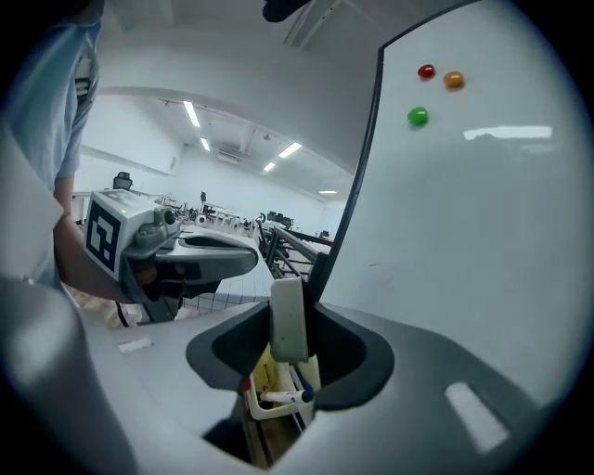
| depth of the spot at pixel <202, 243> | 6.1 inches |
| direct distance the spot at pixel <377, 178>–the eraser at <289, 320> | 8.1 inches |
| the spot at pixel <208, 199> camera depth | 185.7 inches |
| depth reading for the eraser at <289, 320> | 3.5 inches |
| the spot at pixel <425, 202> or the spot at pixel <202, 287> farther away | the spot at pixel <202, 287> |
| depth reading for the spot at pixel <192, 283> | 4.6 inches |
